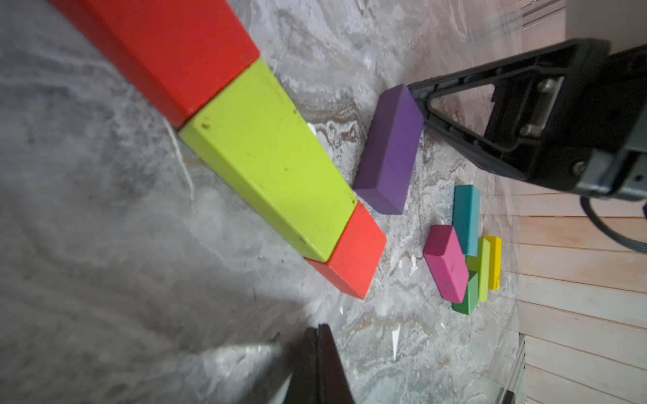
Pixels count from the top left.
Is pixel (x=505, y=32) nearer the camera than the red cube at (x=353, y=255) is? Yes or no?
No.
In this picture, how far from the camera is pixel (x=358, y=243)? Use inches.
3.7 inches.
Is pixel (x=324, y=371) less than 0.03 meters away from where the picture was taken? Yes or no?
No.
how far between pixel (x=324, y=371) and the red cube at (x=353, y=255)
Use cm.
3.9 centimeters.
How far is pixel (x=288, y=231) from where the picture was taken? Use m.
0.078 meters.
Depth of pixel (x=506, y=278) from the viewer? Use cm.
39.3 centimeters.
